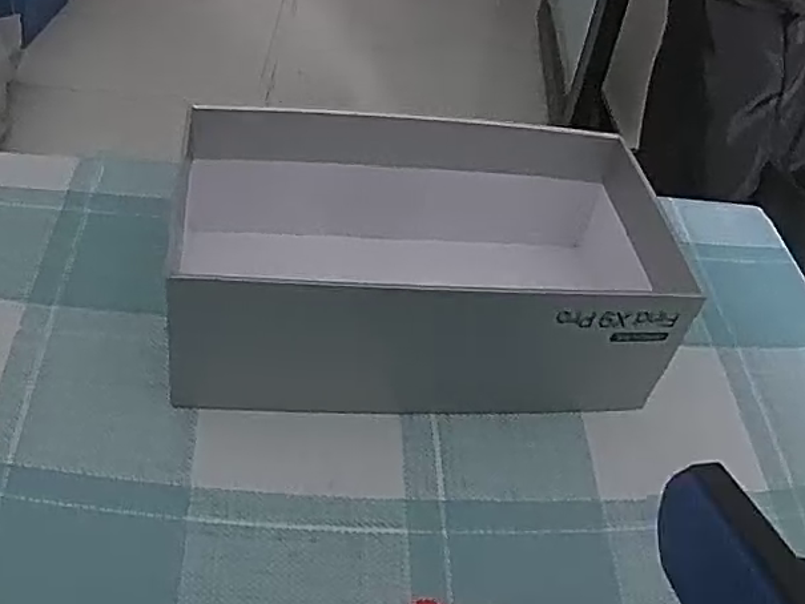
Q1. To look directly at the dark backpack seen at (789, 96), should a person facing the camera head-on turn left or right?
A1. left

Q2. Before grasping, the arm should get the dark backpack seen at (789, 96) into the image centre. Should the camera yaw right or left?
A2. right

